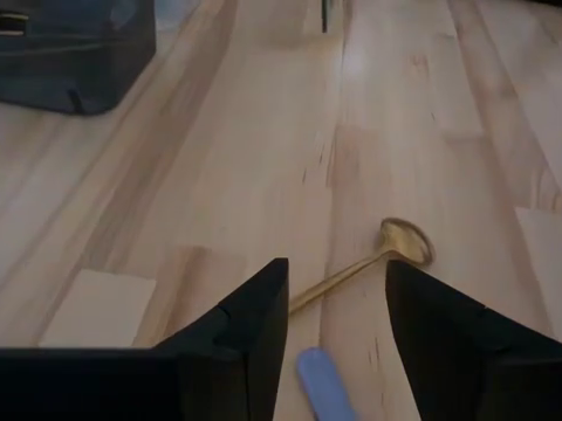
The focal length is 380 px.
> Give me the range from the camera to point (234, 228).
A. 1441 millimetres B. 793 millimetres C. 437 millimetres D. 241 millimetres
D.
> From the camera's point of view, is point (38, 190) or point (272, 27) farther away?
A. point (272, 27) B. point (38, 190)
A.
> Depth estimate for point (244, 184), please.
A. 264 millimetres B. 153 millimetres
A.
